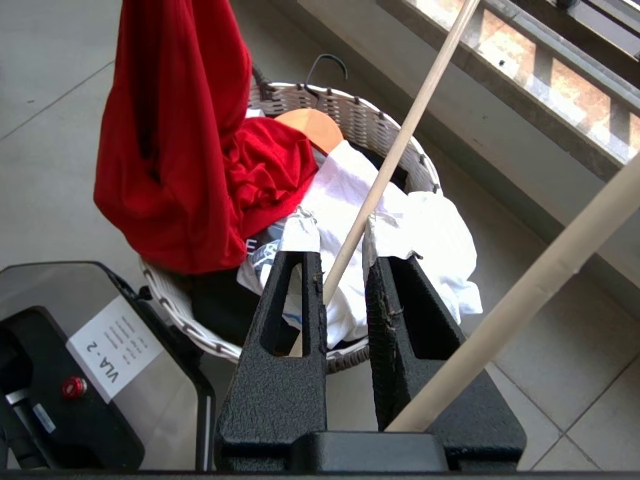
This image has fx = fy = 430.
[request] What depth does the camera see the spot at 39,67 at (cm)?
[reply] 101.8
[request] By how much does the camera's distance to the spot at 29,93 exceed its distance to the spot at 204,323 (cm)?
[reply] 50.2
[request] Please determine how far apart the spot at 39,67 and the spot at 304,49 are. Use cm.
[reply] 63.5
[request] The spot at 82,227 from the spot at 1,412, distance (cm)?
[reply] 49.7
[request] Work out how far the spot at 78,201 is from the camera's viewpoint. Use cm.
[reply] 90.3
